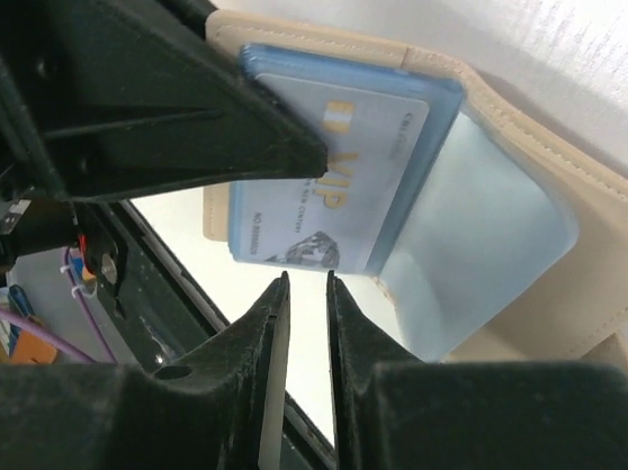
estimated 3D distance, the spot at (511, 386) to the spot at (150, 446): 3.2 cm
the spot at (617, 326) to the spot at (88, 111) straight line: 16.5 cm
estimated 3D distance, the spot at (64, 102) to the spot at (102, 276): 35.5 cm
